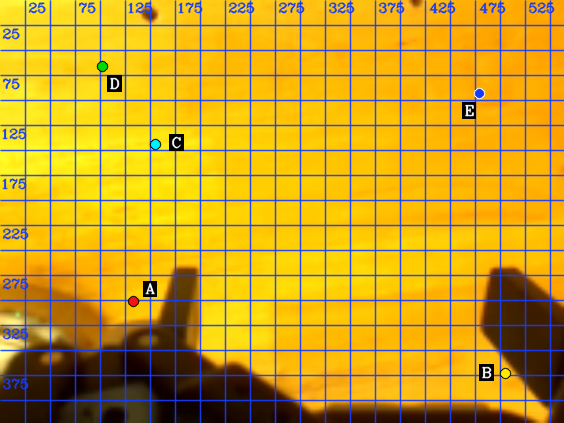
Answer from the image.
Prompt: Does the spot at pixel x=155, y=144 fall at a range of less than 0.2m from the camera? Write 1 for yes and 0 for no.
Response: 0

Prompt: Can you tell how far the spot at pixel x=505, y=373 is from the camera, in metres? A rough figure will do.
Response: 0.38m

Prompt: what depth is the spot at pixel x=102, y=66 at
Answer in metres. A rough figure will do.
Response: 0.30m

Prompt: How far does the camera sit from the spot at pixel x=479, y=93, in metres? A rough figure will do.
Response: 0.35m

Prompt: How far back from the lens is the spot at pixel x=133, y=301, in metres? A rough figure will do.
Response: 0.32m

